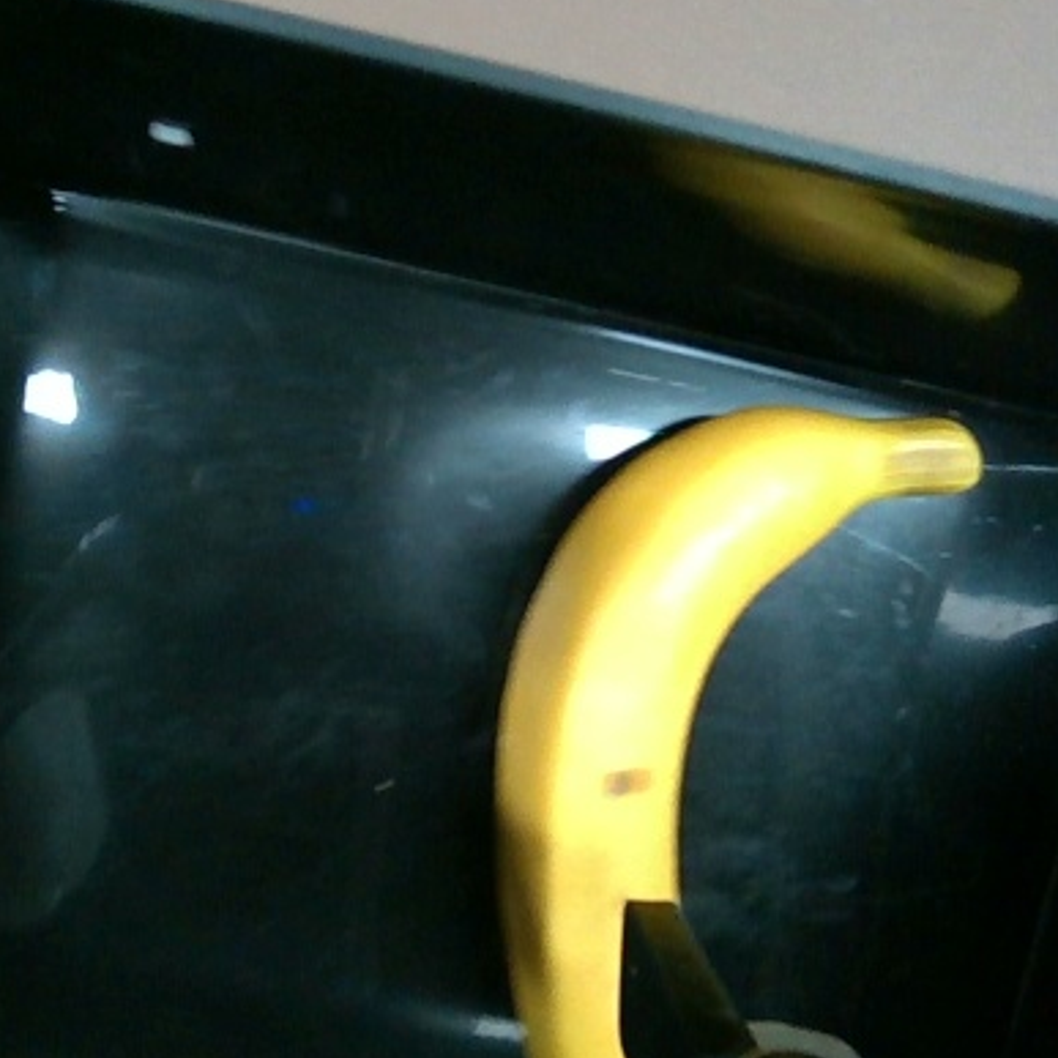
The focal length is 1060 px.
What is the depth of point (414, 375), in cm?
25.0
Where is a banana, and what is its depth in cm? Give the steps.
Position in the image: (709, 515)
Opposite edges: (519, 1015), (816, 414)
Apparent size = √((816 − 519)² + (1015 − 414)²) = 670 px
Actual size ≈ 14.7 cm
Distance from the camera = focal length × actual size / apparent size = 1060 × 14.7 / 670 = 23.3 cm
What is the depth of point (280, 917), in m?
0.258
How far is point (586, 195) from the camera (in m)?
0.189
